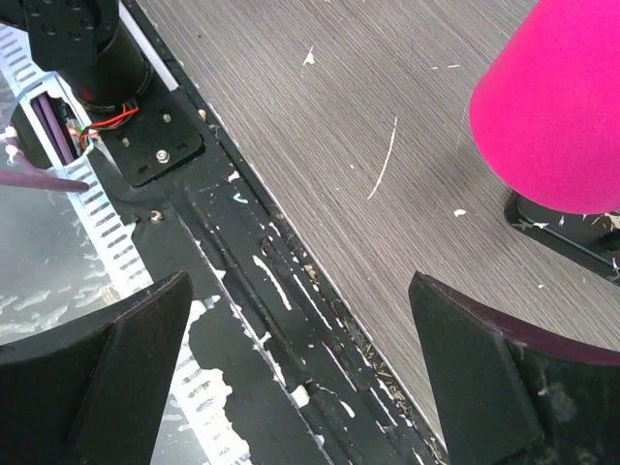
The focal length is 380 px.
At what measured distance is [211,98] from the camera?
1.101ft

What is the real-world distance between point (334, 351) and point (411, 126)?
0.20 meters

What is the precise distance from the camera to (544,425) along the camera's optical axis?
0.07 metres

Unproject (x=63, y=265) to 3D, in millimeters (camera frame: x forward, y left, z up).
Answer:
(294, 188, -23)

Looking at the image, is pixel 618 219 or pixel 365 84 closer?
pixel 618 219

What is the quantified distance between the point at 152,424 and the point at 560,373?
0.354 ft

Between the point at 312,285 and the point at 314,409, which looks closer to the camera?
the point at 314,409

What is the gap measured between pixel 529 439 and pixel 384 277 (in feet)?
0.71

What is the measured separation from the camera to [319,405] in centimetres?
26.4

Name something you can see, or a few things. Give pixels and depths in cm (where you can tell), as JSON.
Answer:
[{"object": "black rail", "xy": [252, 262], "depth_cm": 29.3}, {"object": "pink glass", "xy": [552, 107]}]

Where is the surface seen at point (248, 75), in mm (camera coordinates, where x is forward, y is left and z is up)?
(341, 51, 145)

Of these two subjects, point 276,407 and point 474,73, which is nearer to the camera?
point 276,407

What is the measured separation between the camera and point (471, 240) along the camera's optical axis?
29.3 cm

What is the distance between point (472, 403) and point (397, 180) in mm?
231

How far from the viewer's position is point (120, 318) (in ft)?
0.32

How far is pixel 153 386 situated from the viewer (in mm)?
114

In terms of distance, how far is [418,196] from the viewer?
0.30m

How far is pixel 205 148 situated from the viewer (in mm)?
321
